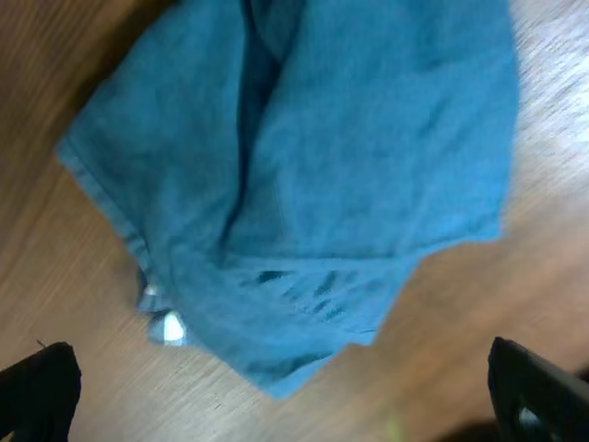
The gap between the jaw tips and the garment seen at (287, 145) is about 0.080 m.
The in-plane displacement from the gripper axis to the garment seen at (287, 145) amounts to 0.006 m to the right and 0.035 m up.
